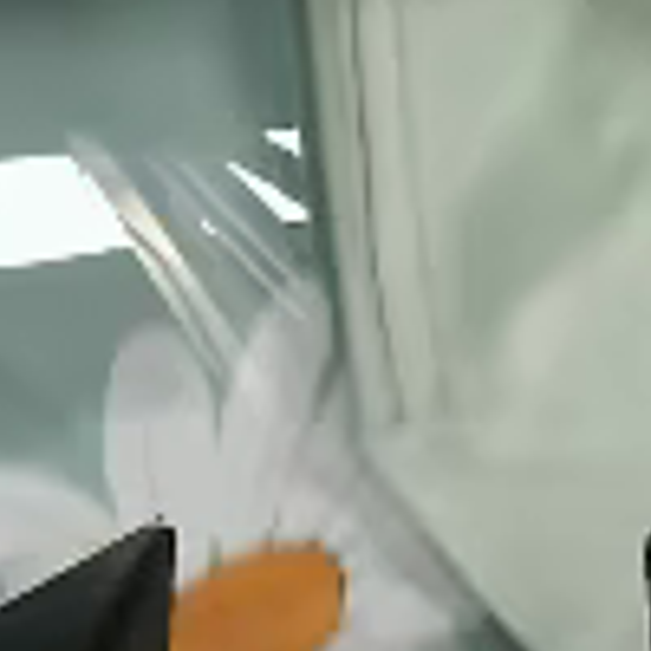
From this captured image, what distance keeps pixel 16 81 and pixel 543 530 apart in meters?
0.145

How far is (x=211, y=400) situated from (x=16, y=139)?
0.164 feet

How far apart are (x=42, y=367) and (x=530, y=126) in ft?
0.234

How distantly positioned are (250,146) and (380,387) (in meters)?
0.051

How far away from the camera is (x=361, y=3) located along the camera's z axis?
174mm

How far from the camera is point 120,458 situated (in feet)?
0.626

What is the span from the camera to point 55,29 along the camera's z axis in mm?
152

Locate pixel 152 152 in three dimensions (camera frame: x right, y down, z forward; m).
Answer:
(-0.018, -0.018, 0.168)

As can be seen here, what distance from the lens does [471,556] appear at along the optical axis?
25.6cm

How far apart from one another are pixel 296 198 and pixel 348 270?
1.6 centimetres

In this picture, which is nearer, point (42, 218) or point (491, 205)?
point (42, 218)

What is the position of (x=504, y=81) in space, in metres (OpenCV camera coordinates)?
(0.022, -0.031, 0.196)

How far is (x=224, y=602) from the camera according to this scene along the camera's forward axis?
220mm

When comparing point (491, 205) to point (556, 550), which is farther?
point (556, 550)

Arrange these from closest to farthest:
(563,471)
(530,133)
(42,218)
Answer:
(42,218), (530,133), (563,471)

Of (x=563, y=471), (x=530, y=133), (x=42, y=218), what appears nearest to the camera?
(x=42, y=218)

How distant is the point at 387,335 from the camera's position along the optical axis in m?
0.209

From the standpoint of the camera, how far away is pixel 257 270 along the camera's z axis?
0.614 feet

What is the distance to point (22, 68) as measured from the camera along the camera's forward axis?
0.501 ft

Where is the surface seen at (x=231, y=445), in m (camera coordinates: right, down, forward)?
(-0.012, 0.015, 0.202)

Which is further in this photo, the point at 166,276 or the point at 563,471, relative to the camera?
the point at 563,471

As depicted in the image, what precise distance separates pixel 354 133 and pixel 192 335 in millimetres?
31

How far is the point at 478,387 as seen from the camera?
0.230 m
